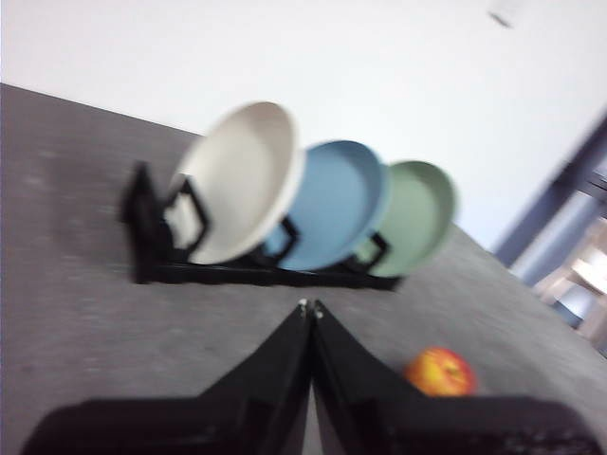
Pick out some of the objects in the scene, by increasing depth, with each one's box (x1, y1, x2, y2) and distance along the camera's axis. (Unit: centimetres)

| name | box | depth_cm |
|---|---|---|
| black dish rack | [120, 162, 404, 290] | 44.4 |
| red apple | [403, 347, 476, 396] | 45.2 |
| white plate | [165, 102, 305, 264] | 51.5 |
| blue plate | [265, 140, 389, 270] | 56.8 |
| green plate | [357, 161, 455, 277] | 65.2 |

